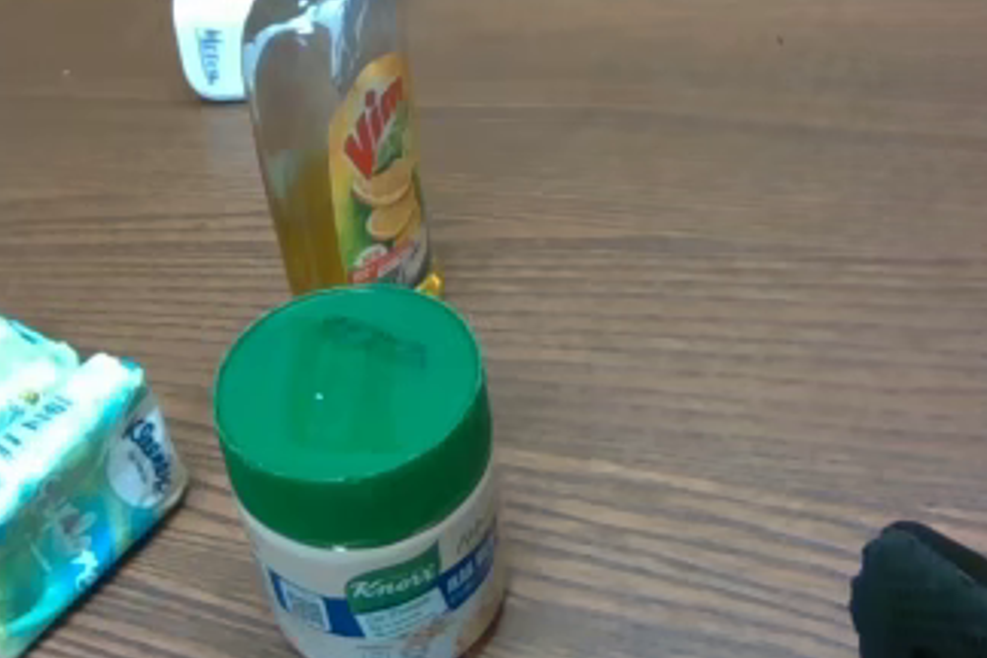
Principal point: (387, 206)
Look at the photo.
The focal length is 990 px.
Question: what's the x/y/z offset of the yellow oil bottle from the fingertips in cm? camera axes: x right, y down, z forward
Answer: -1.4, -6.9, 20.6

Question: Relative to the point where the closed fingertips meet, find the position of the green-lidded jar along the camera axes x right, y down, z forward. Give the answer in cm.
Answer: -0.5, 2.4, 11.5

